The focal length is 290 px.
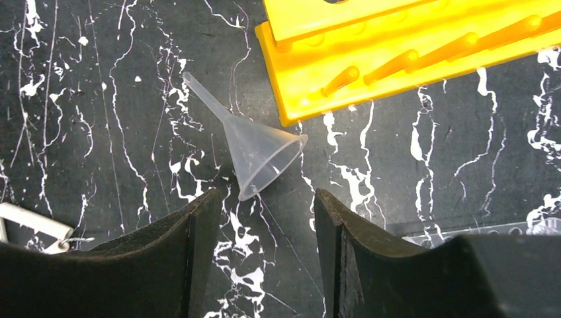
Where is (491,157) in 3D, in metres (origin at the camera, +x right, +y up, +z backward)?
(0.175, 0.004, -0.235)

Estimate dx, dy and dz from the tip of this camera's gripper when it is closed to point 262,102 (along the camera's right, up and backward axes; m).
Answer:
(-0.006, 0.064, -0.076)

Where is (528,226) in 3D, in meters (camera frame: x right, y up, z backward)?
(0.211, -0.055, -0.242)

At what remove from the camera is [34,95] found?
21.9cm

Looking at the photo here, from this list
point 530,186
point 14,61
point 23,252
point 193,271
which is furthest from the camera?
point 530,186

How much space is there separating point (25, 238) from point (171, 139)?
146 millimetres

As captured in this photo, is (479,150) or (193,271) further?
(479,150)

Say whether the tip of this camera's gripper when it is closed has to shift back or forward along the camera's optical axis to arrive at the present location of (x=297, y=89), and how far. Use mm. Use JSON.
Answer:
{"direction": "forward", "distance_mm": 61}

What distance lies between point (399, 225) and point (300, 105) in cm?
13.1

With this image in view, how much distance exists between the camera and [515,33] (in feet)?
0.511

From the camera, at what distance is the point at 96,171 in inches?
8.92

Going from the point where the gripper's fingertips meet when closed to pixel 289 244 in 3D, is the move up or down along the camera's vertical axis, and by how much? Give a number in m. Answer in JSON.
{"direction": "down", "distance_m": 0.050}

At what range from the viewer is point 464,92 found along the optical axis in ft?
0.750

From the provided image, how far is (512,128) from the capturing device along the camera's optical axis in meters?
0.233

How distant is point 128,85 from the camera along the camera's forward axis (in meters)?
0.220

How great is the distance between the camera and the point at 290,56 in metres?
0.207

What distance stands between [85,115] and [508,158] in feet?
1.128

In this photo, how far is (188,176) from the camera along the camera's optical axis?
0.229 m

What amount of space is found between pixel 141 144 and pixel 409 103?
21.5cm

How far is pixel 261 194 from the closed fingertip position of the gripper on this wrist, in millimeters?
84

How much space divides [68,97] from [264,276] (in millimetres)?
211

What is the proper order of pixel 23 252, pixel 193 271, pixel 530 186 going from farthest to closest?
pixel 530 186 > pixel 193 271 > pixel 23 252

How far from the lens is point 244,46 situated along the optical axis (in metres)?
0.220

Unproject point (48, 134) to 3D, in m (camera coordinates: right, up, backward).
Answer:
(-0.182, 0.021, -0.222)

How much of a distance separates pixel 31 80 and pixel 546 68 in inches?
15.96

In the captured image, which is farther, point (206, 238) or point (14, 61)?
point (14, 61)
